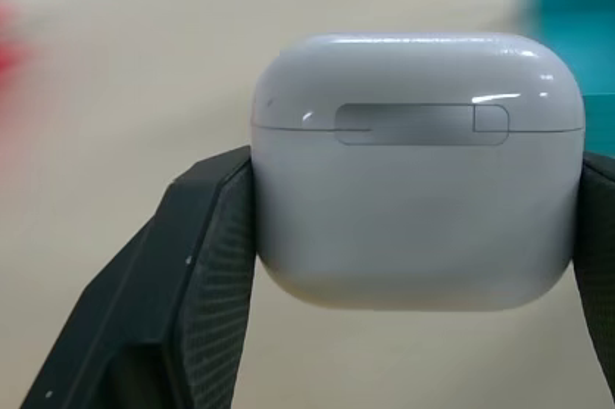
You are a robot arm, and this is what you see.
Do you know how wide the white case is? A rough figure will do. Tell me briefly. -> From the image, the width of the white case is estimated at 5 cm.
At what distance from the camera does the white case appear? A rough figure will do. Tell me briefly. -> Along the camera's viewing axis, the white case is 9 cm out.
